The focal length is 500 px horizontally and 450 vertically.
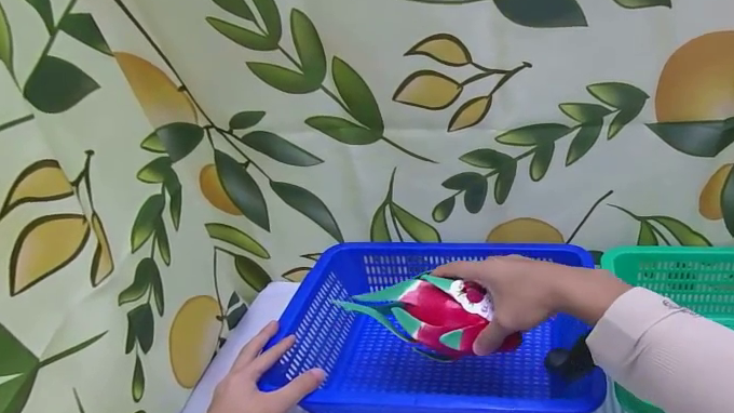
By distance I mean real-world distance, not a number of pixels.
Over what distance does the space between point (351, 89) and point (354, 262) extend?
0.24m

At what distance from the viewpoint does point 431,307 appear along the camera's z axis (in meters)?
0.47

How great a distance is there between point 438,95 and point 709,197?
33.6cm

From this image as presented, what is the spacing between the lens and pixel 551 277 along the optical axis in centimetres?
38.7

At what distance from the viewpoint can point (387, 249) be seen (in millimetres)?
698

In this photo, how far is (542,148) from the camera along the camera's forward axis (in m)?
0.56

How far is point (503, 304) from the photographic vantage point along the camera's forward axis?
40.8cm

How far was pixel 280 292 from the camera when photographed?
77.8 centimetres

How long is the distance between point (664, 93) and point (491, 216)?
0.25 m

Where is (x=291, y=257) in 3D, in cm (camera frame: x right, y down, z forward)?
(-10.7, 8.4, 77.6)

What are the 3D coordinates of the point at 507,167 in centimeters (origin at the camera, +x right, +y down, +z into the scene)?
(16.4, -5.3, 58.2)

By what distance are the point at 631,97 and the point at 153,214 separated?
0.49m

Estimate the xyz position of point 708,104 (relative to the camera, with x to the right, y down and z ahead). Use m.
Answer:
(0.340, -0.119, 0.460)

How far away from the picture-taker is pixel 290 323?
576 mm

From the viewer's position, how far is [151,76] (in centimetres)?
64.1

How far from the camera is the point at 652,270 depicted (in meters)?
0.60
